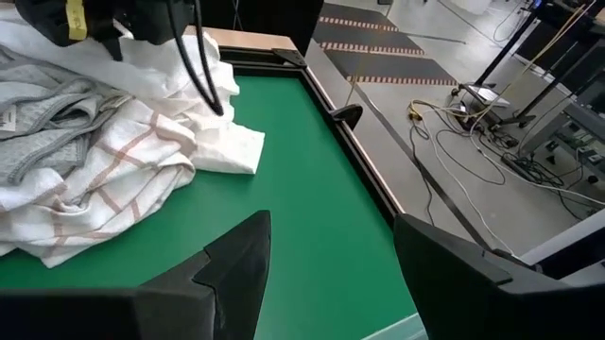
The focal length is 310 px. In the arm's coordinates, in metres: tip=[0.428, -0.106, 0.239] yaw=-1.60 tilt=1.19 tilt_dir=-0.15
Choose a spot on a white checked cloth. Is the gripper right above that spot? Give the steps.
White checked cloth: pixel (66, 213)
Going straight down, the gripper lands: below the image
Error right in the image ≈ -0.173 m
Error up in the image ≈ 0.101 m
Image right, in the arm's axes = (cos(yaw), sin(yaw)) = (cos(-1.60), sin(-1.60)) = (-0.029, -1.000)
Image up, in the arm's axes = (-sin(yaw), cos(yaw)) = (1.000, -0.029)
Move = error right × image right + error up × image up = -0.173 × (-0.029, -1.000) + 0.101 × (1.000, -0.029) = (0.106, 0.170) m
Target = tip + move = (0.428, -0.106) + (0.106, 0.170) = (0.534, 0.064) m
Distance to move = √(0.106² + 0.170²) = 0.200 m
Lined up (within 0.02 m)? 0.200 ≥ 0.02, so no
